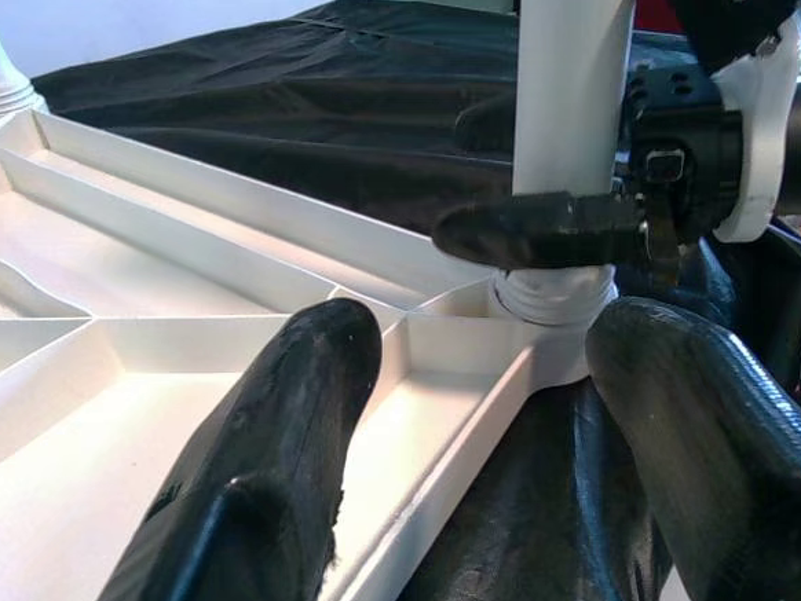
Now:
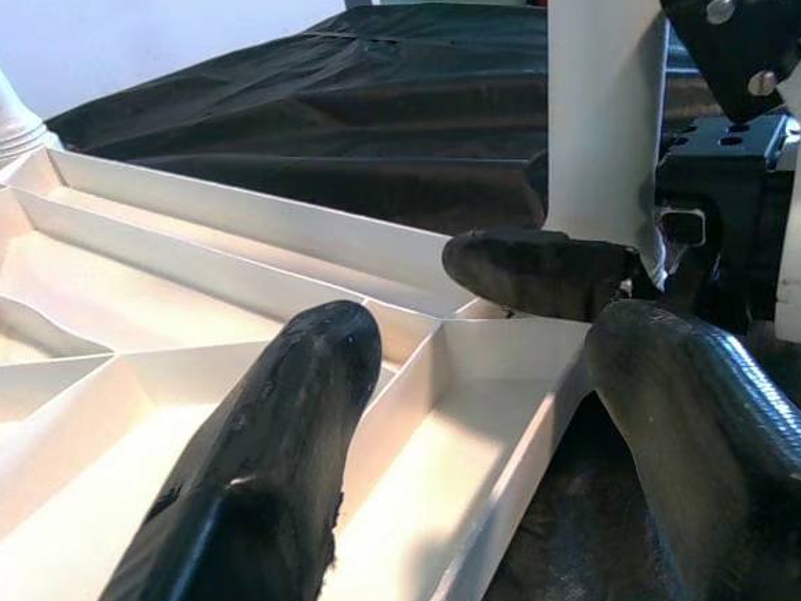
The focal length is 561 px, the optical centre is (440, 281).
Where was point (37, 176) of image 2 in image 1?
[21, 137]
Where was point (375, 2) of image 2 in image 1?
out of view
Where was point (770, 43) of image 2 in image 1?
moved
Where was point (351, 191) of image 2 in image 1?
[329, 177]
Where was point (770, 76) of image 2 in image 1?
moved
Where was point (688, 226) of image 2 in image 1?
moved
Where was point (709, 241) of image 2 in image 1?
moved
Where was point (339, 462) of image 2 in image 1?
on the gripper
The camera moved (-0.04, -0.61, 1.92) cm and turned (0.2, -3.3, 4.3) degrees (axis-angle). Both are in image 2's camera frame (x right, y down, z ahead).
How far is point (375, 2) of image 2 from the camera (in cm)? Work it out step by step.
Same point in image 1: out of view, so can't triangulate
Estimated depth: about 89.7 cm
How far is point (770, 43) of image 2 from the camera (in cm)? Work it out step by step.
Same point in image 1: it moved, so can't triangulate
Estimated depth: about 12.8 cm
